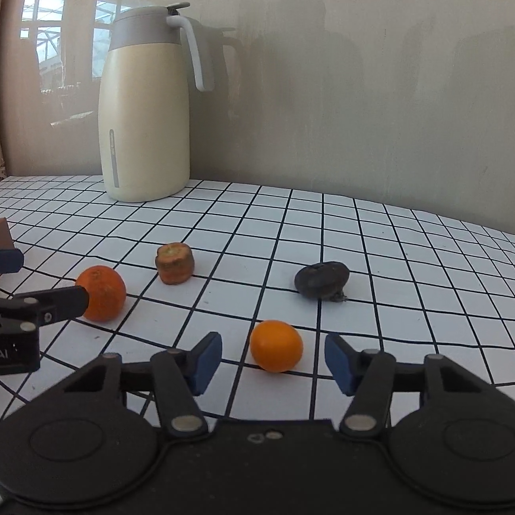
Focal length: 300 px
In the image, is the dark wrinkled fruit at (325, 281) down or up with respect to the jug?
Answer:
down
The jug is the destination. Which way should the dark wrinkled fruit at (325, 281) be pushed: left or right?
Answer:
left
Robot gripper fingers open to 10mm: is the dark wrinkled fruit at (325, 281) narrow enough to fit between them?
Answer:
no
